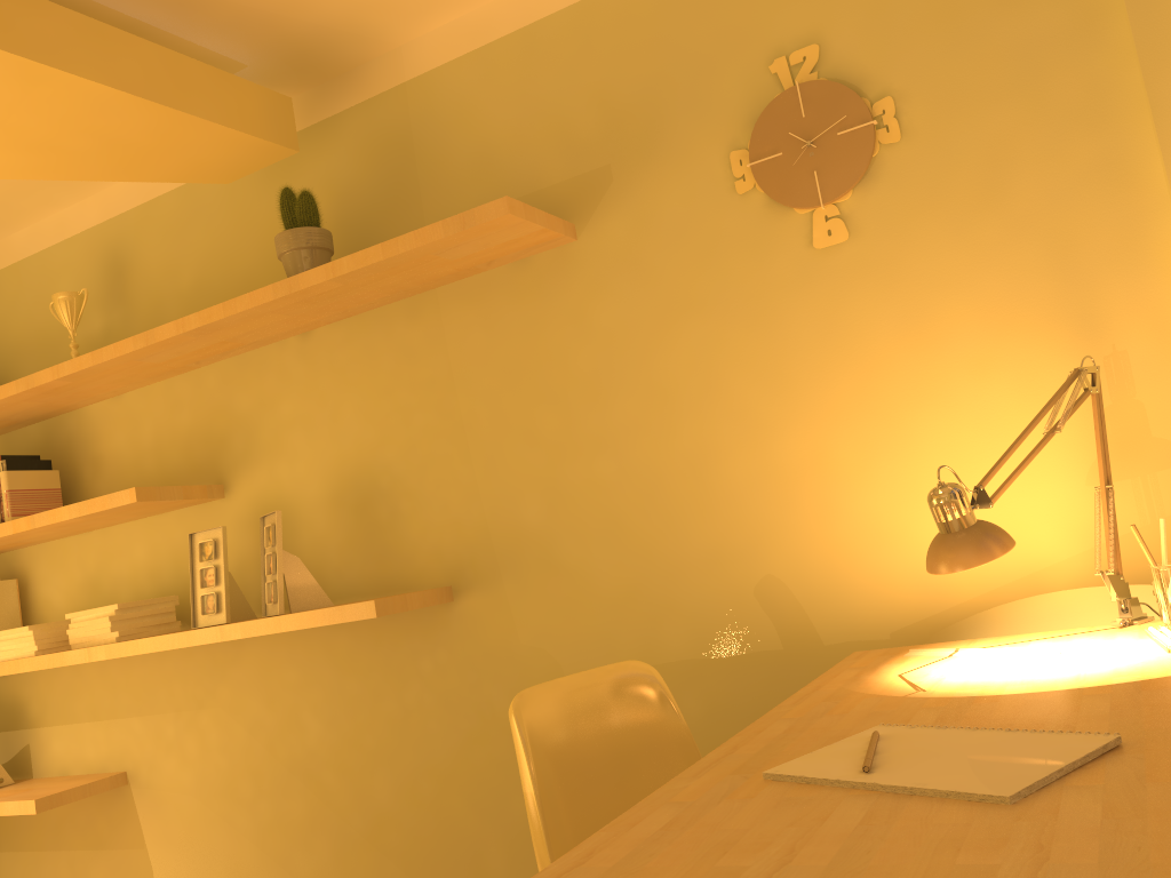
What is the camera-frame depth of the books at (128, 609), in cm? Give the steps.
Opposite edges: (66, 618), (178, 603)
Physical size across the line of sight ≈ 32.8 cm
Size in the image = √((178 - 66)² + (618 - 603)²) = 113 px
Focal length ≈ 1010 px
Depth = focal length × physical size / size in the image = 1010 × 32.8 / 113 = 293.2 cm
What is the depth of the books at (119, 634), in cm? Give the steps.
Opposite edges: (69, 641), (181, 628)
Physical size across the line of sight ≈ 32.7 cm
Size in the image = √((181 - 69)² + (641 - 628)²) = 113 px
Depth = focal length × physical size / size in the image = 1010 × 32.7 / 113 = 292.3 cm
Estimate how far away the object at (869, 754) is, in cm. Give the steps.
Opposite edges: (876, 730), (864, 773)
Physical size across the line of sight ≈ 4.9 cm
Size in the image = √((876 - 864)² + (773 - 730)²) = 45 px
Depth = focal length × physical size / size in the image = 1010 × 4.9 / 45 = 110.0 cm
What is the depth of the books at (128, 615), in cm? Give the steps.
Opposite edges: (67, 627), (175, 612)
Physical size across the line of sight ≈ 31.7 cm
Size in the image = √((175 - 67)² + (627 - 612)²) = 109 px
Depth = focal length × physical size / size in the image = 1010 × 31.7 / 109 = 293.7 cm
